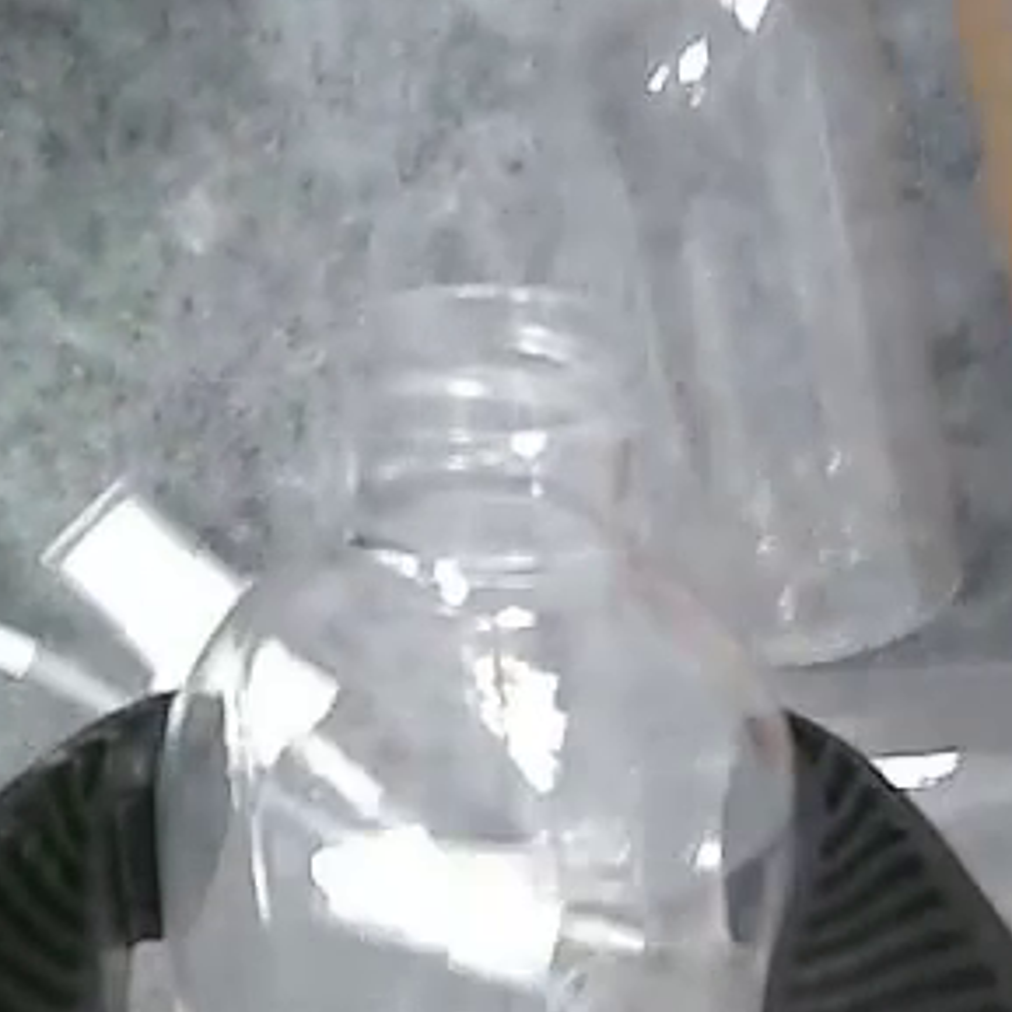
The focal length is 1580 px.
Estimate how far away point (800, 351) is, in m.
0.25
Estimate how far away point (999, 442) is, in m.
0.25
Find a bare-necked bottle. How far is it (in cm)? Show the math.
Location: (456, 789)
Edge pixels: (162, 812), (789, 812)
Apparent size = 789 - 162 = 627 px
Real size ≈ 4.9 cm
Distance from the camera = focal length × real size / apparent size = 1580 × 4.9 / 627 = 12.3 cm
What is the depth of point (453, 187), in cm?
23.4
